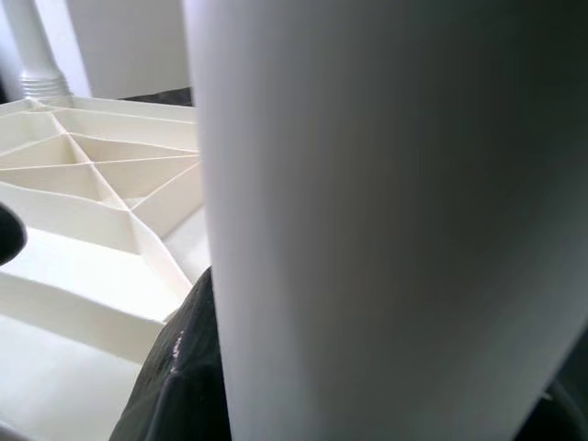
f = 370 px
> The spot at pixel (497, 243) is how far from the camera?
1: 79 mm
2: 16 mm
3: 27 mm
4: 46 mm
4
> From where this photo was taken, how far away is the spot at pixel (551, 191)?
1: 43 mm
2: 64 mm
1
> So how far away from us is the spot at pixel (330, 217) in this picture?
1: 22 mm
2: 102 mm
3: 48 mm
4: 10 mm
3
